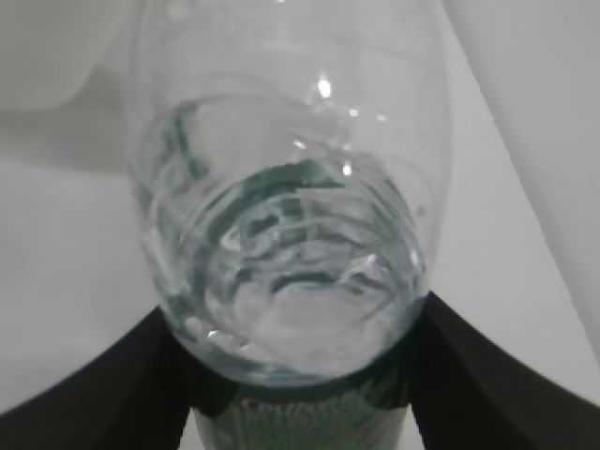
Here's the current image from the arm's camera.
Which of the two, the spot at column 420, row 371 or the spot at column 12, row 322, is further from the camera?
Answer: The spot at column 12, row 322.
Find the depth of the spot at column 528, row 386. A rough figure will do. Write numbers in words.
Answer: Seven centimetres.
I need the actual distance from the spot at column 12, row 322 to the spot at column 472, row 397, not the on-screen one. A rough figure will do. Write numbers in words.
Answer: Seventeen centimetres.
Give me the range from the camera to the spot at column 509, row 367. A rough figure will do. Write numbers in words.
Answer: Eight centimetres.
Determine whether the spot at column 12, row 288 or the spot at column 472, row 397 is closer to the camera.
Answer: The spot at column 472, row 397.
